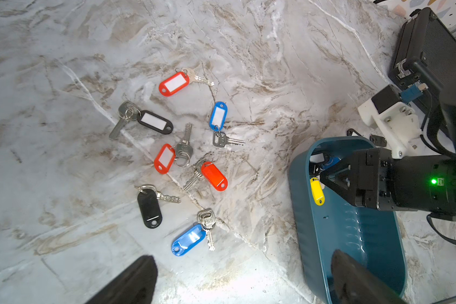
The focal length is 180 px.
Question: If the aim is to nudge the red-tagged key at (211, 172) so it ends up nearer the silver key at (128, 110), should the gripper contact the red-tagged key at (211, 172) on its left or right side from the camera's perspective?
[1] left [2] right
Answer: 2

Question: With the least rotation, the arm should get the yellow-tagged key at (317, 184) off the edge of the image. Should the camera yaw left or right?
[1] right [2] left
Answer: 2

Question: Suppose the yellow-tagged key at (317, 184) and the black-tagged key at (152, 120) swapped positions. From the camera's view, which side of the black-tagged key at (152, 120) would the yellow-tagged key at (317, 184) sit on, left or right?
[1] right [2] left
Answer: 2

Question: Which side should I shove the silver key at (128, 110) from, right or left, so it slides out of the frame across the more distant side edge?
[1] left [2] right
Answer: 1

